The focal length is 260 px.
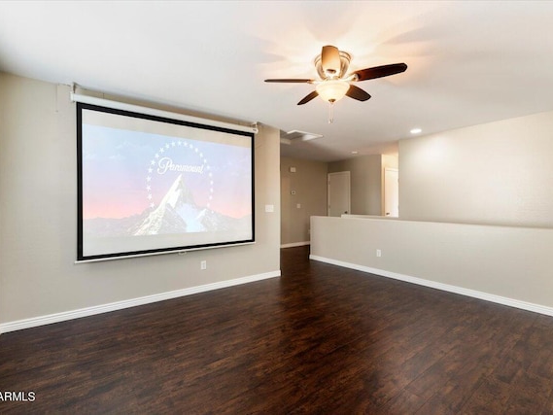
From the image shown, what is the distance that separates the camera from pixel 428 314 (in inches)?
119

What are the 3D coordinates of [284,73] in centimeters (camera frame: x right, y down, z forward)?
(7, -130, 253)

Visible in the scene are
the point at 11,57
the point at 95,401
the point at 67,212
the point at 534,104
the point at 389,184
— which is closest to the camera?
the point at 95,401

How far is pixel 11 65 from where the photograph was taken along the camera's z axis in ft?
7.98

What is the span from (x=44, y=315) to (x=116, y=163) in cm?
176

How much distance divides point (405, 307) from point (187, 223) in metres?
2.99

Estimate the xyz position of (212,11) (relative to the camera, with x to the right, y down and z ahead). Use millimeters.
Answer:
(-426, -1302, 1738)

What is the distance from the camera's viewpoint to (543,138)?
12.0 ft

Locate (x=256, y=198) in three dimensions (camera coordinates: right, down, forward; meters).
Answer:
(-0.34, -0.14, 4.30)

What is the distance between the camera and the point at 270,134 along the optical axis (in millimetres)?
4457

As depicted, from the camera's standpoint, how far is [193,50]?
2.17m

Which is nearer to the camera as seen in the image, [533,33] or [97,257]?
[533,33]

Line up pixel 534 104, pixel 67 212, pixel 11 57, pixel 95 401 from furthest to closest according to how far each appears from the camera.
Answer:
pixel 534 104 → pixel 67 212 → pixel 11 57 → pixel 95 401

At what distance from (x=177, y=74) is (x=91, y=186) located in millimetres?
1542

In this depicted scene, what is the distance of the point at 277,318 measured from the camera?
2918 millimetres

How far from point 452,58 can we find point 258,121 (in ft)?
8.45

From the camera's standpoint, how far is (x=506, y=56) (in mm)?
2252

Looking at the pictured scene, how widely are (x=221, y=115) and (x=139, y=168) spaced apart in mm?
1397

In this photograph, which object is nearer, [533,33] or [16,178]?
[533,33]

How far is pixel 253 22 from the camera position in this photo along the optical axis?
1844 millimetres

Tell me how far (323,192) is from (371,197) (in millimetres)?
1581

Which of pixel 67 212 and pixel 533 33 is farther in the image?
pixel 67 212

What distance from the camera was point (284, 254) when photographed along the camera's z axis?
6.54 m
